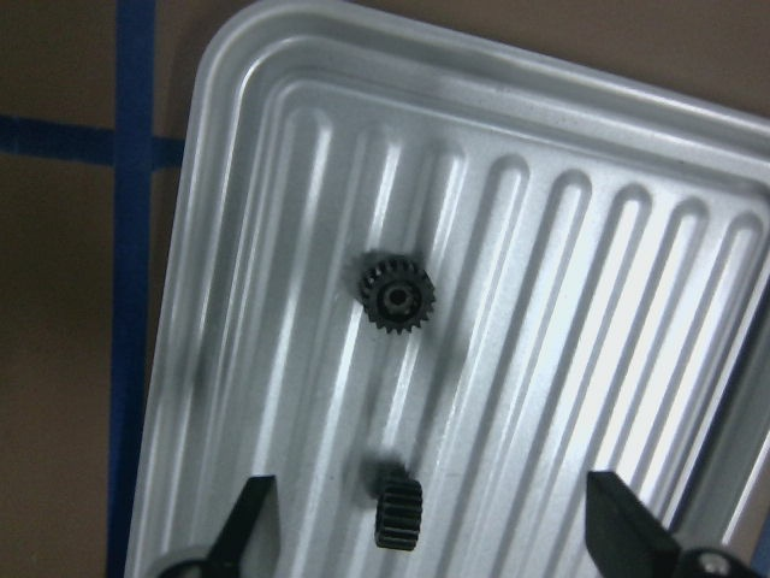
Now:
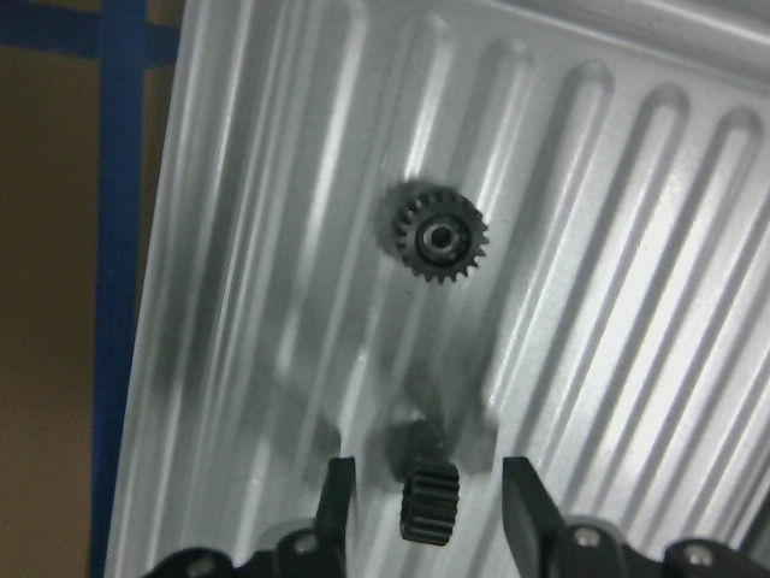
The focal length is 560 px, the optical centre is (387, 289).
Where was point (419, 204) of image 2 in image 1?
[378, 272]
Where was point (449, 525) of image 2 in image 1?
[415, 533]
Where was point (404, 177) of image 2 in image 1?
[366, 249]
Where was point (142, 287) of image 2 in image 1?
[152, 346]
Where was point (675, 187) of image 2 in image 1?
[585, 247]
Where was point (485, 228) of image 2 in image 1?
[433, 288]
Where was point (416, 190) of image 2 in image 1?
[376, 258]
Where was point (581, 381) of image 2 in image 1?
[521, 406]
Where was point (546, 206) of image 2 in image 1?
[482, 267]
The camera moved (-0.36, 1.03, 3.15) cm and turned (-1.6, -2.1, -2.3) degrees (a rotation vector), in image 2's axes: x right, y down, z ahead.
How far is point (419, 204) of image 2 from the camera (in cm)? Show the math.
In image 1: (378, 272)
Lens distortion: small
Without the rotation = (378, 272) rotated by (1.6, 2.1, 2.3) degrees = (400, 256)
Shift in y = 256 - 204 = 52 px
Pixels from centre = 256 - 289 = -33 px
Depth = (focal length · move down - pixels from centre · move ahead) / shift = (560 · 1.03 - (-33) · 3.15) / 52 = (576.8 - (-103.95)) / 52 = 680.75 / 52 = 13.1 cm
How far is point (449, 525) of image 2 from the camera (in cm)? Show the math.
In image 1: (415, 533)
Lens distortion: small
Without the rotation = (415, 533) rotated by (1.6, 2.1, 2.3) degrees = (426, 516)
Shift in x = 426 - 449 = -23 px
Pixels from centre = 426 - 387 = 39 px
Depth = (focal length · move right - pixels from centre · move ahead) / shift = (560 · (-0.36) - 39 · 3.15) / (-23) = (-201.6 - 122.85) / (-23) = -324.45 / (-23) = 14.1 cm
